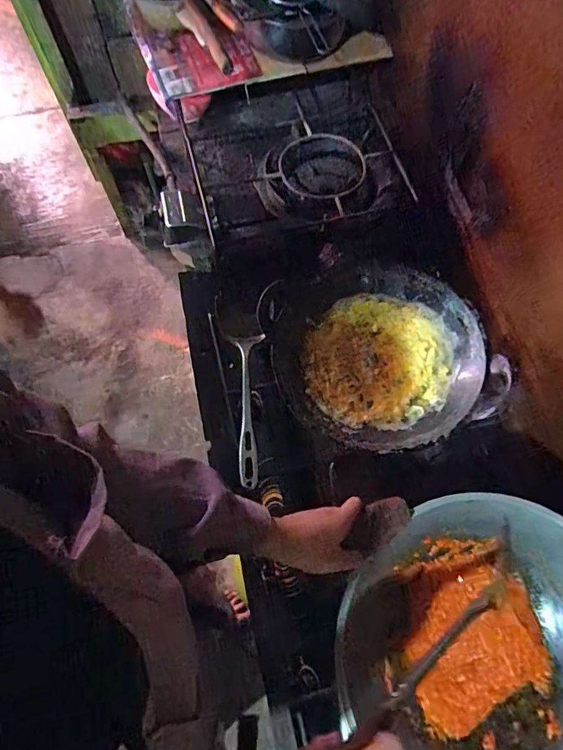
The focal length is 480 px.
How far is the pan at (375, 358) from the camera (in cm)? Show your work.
Edge pixels: (271, 361), (508, 361)
True size ~ 36.1 cm
Size in the image = 508 - 271 = 237 px
Distance from the camera = focal length * true size / size in the image = 480 * 36.1 / 237 = 73.1 cm
